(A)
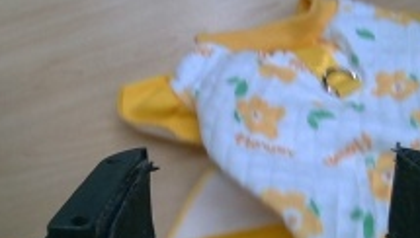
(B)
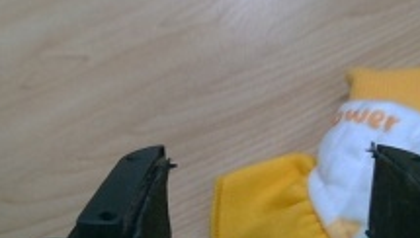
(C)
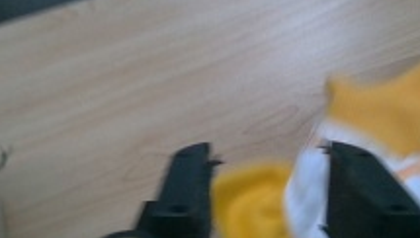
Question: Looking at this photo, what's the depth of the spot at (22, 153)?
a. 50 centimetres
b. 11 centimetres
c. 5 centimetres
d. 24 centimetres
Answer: d

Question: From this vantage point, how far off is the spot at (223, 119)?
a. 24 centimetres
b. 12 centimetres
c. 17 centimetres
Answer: a

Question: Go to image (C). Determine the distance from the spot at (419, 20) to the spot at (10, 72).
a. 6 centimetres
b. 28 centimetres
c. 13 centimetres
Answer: b

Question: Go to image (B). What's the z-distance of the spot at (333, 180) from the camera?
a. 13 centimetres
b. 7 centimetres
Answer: a

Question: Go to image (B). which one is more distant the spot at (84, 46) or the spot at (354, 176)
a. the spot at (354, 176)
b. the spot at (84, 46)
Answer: b

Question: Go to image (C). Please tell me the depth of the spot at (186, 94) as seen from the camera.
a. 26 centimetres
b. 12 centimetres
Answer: a

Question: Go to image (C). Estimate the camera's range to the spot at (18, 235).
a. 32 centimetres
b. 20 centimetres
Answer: b

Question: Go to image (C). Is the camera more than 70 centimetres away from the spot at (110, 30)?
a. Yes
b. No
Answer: b

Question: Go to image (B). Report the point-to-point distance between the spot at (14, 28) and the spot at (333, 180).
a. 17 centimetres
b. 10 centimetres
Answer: a

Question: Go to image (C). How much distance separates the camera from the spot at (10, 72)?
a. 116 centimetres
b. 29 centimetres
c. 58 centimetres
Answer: b

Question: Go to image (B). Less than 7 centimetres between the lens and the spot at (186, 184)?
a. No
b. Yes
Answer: a

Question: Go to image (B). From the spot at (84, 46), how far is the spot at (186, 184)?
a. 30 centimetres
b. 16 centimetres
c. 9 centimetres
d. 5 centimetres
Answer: c

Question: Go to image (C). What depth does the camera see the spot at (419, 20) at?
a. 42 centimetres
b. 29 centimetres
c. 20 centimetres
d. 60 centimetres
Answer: b

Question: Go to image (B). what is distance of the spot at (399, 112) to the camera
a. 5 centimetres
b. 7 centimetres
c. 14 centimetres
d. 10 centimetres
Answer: c

